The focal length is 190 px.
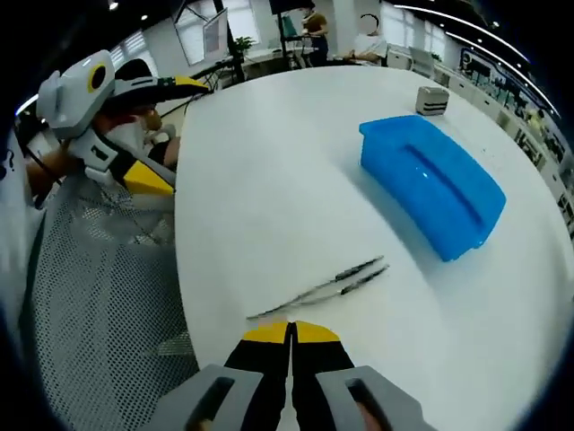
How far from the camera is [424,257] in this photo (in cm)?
14.3

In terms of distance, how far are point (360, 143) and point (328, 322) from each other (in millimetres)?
231

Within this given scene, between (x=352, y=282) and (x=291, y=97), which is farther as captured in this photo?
(x=291, y=97)

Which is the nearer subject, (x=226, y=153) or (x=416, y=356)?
(x=416, y=356)

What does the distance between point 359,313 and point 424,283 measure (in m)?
0.068

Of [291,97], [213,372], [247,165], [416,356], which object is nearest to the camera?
[213,372]

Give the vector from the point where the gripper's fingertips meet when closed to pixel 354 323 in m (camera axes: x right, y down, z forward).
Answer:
(0.047, 0.010, 0.002)

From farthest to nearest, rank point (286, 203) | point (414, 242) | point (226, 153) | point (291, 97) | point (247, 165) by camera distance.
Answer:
point (291, 97) > point (226, 153) > point (247, 165) > point (286, 203) > point (414, 242)

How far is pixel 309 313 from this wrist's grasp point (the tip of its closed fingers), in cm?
1.7

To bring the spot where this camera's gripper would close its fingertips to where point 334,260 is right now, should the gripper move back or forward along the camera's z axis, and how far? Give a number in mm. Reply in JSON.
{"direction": "forward", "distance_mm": 31}

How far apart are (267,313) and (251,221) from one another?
0.302ft

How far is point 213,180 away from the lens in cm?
23.2

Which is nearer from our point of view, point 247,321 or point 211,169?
point 247,321

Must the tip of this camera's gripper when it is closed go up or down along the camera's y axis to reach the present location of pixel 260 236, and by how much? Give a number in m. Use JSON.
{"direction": "up", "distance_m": 0.056}

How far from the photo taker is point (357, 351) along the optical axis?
0.116 metres

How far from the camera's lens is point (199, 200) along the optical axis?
0.713 ft

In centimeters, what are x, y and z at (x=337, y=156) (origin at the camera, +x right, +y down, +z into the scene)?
(6.3, -9.4, 22.4)

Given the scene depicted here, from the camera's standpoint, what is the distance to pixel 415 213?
155mm

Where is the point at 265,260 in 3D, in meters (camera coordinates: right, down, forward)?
(-0.020, 0.027, 0.165)

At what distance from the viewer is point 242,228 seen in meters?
0.186

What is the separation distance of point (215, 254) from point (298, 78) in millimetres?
592

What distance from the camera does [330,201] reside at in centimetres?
18.8

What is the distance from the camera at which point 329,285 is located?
146 millimetres

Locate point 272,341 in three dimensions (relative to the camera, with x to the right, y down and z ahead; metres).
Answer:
(-0.008, 0.051, 0.077)

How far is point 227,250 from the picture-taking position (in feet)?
0.574

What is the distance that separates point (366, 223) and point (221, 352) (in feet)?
0.568

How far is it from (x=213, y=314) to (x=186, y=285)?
4.2 cm
